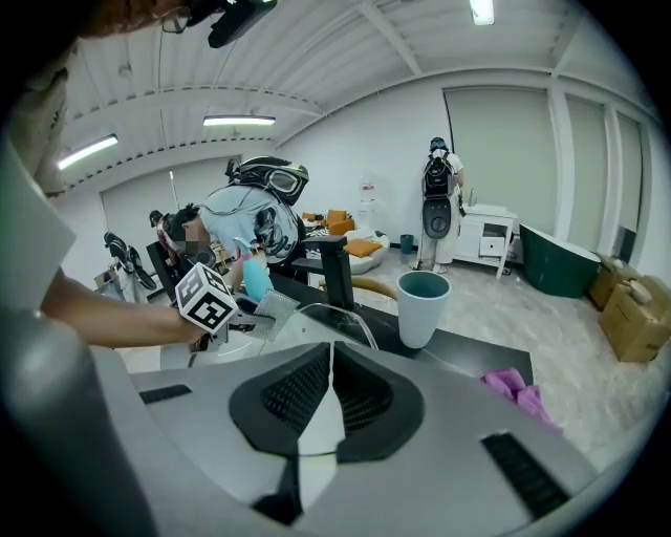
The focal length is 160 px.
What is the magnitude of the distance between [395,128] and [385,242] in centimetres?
190.9

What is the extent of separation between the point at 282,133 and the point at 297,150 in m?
0.70

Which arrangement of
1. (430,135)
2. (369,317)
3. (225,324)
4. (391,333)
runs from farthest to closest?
(430,135) > (369,317) > (391,333) > (225,324)

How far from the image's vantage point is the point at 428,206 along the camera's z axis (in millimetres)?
1551

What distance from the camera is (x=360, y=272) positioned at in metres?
2.15

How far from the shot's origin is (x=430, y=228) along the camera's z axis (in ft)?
5.32

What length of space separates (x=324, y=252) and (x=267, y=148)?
5017mm

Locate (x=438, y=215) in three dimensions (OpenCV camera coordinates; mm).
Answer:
(1109, -547, 1508)

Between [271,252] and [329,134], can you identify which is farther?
[329,134]

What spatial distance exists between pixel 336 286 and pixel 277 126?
447.2 cm

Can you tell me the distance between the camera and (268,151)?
366.8 cm

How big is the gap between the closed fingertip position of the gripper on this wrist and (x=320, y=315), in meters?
0.27

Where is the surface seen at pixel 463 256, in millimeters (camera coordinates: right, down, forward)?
(1660, -121, 1742)

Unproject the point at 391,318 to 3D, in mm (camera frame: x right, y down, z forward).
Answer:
(122, 118, 334)

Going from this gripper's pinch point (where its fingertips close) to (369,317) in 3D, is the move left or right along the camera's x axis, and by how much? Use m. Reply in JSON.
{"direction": "right", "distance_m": 0.081}

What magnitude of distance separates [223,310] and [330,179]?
3531 millimetres

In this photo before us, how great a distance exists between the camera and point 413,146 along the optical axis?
6.464ft

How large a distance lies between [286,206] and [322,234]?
2.39 meters

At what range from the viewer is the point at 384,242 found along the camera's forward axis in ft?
7.38

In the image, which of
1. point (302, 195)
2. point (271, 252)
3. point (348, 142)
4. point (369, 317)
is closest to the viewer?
point (369, 317)

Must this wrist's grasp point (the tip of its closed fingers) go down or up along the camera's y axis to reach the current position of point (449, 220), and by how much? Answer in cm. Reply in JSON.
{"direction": "up", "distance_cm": 54.3}

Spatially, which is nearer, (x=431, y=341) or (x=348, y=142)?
(x=431, y=341)

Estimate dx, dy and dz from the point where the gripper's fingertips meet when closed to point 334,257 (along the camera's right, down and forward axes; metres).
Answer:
(0.003, -0.069, 0.191)

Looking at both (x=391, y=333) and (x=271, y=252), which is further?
(x=271, y=252)

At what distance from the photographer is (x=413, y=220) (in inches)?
97.13

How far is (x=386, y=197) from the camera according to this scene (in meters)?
2.60

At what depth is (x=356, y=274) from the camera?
7.123 feet
